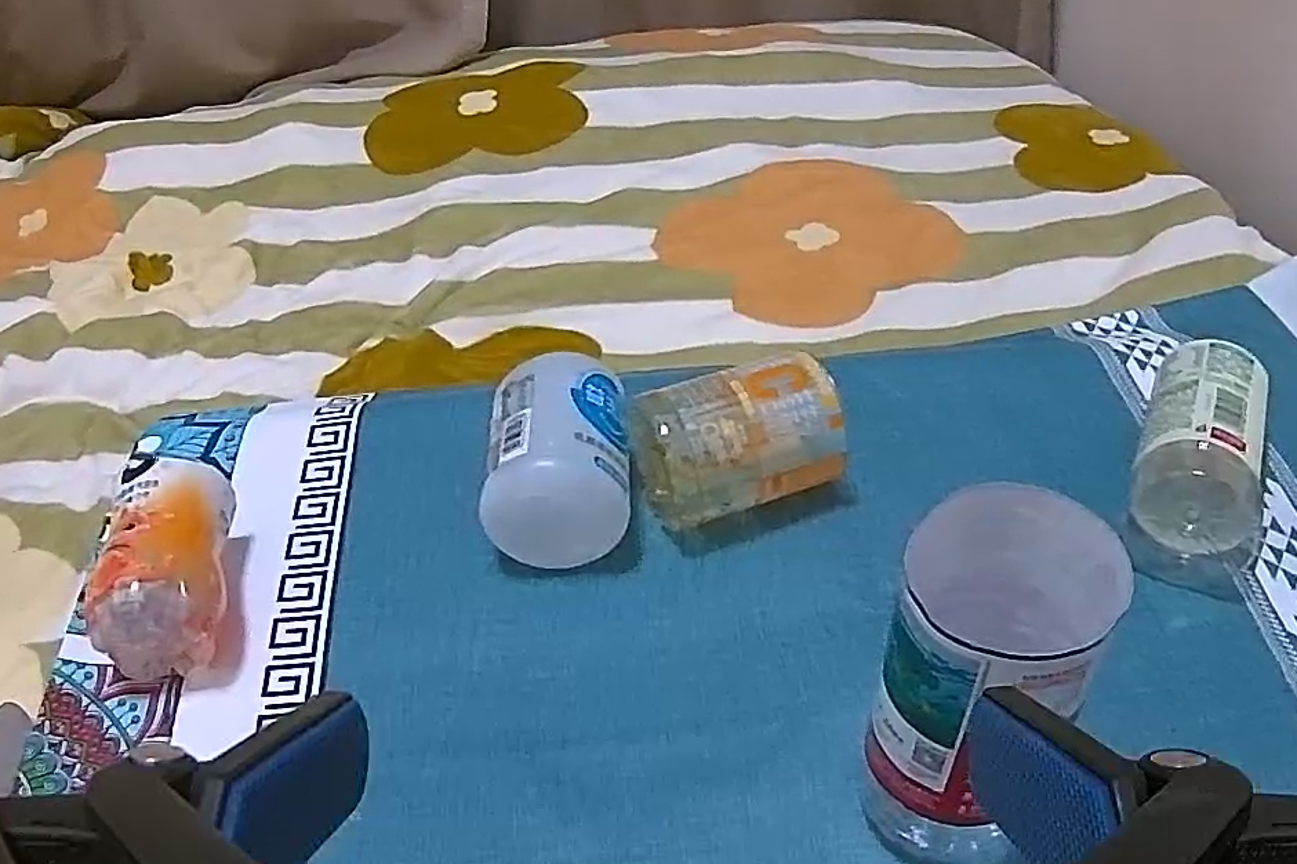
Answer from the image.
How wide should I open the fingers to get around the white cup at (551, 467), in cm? 5.7 cm or so.
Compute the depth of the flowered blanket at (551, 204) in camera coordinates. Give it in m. Depth: 1.012 m.
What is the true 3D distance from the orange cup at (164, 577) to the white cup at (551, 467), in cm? It's about 15.8 cm.
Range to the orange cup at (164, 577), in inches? I'd say 14.3 in.
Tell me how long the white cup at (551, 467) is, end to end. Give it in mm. Approximately 92 mm.
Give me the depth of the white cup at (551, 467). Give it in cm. Close to 39.6 cm.
